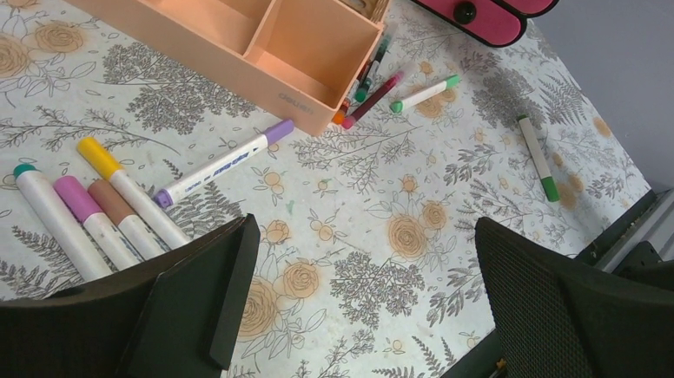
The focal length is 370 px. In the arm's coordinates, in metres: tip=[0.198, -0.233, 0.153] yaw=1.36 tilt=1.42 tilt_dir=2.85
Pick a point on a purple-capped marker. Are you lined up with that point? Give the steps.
Purple-capped marker: pixel (224, 164)
Spot straight below the gripper: (271, 293)
Error right in the picture ≈ -0.049 m
Error up in the picture ≈ 0.087 m
Picture right, in the arm's axes = (cos(yaw), sin(yaw)) = (cos(1.36), sin(1.36)) = (0.209, 0.978)
Picture up, in the arm's axes = (-sin(yaw), cos(yaw)) = (-0.978, 0.209)
Move = error right × picture right + error up × picture up = -0.049 × (0.209, 0.978) + 0.087 × (-0.978, 0.209) = (-0.095, -0.030) m
Goal = tip + move = (0.198, -0.233) + (-0.095, -0.030) = (0.103, -0.263) m
Length of the move = √((-0.095)² + (-0.030)²) = 0.100 m
Lined up (within 0.02 m)? 0.100 ≥ 0.02, so no
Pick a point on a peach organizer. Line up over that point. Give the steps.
Peach organizer: pixel (287, 58)
Spot straight below the gripper: (271, 293)
Error right in the picture ≈ -0.017 m, after correcting for the viewing angle (in raw pixels, the point is right of the landing spot)
Error up in the picture ≈ 0.213 m
Picture right, in the arm's axes = (cos(yaw), sin(yaw)) = (cos(1.36), sin(1.36)) = (0.209, 0.978)
Picture up, in the arm's axes = (-sin(yaw), cos(yaw)) = (-0.978, 0.209)
Move = error right × picture right + error up × picture up = -0.017 × (0.209, 0.978) + 0.213 × (-0.978, 0.209) = (-0.212, 0.028) m
Goal = tip + move = (0.198, -0.233) + (-0.212, 0.028) = (-0.014, -0.205) m
Length of the move = √((-0.212)² + 0.028²) = 0.214 m
Lined up already (within 0.02 m)? 0.214 ≥ 0.02, so no
